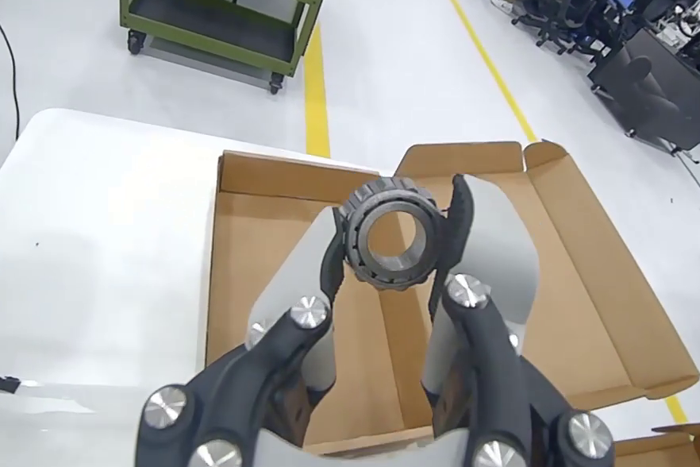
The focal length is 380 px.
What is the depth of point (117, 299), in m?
0.37
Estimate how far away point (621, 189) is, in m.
2.55
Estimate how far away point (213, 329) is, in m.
0.38
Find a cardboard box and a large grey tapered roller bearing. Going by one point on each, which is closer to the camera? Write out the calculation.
Cardboard box: pixel (600, 337), depth ≈ 41.2 cm
Large grey tapered roller bearing: pixel (382, 197), depth ≈ 12.4 cm
Compare the depths: 12.4 < 41.2
Closer to the camera: large grey tapered roller bearing
